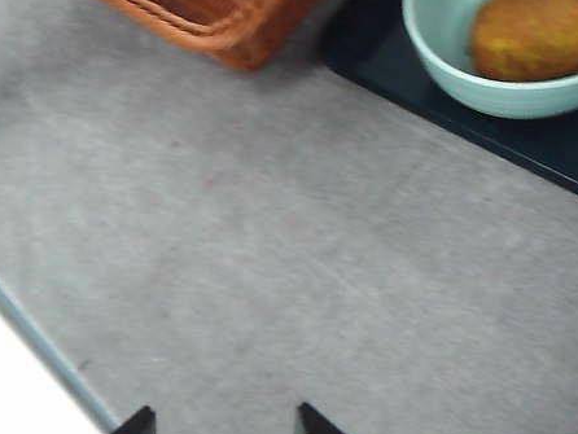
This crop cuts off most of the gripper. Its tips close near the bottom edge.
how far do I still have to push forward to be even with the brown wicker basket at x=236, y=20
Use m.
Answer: 0.252m.
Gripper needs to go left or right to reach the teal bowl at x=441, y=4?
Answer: Right.
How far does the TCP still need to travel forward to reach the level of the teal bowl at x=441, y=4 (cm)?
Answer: 24.2cm.
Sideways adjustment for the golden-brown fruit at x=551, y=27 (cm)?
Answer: Right 15.4cm.
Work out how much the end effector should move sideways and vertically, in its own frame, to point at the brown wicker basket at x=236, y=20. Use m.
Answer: Right 0.007m and up 0.091m.
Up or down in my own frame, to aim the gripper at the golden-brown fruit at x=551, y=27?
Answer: Up.
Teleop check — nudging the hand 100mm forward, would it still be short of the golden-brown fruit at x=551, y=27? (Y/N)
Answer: Y.
